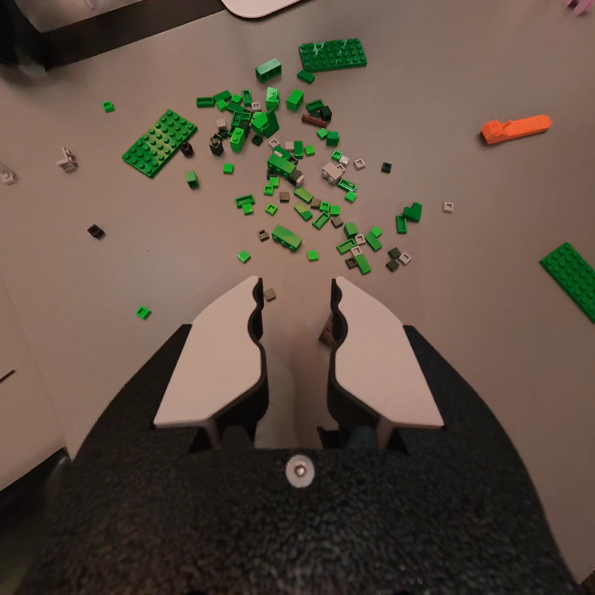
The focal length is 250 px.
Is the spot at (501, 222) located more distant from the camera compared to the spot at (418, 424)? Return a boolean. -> True
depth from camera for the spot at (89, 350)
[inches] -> Around 7.3 in.
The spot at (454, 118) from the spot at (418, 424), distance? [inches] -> Around 11.9 in.
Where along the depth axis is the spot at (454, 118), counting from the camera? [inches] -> Around 9.6 in.
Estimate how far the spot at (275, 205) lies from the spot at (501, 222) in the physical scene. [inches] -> Around 7.9 in.
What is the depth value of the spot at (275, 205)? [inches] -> Around 8.6 in.
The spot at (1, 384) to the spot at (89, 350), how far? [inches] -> Around 3.7 in.
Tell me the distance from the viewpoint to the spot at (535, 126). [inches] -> Around 9.4 in.
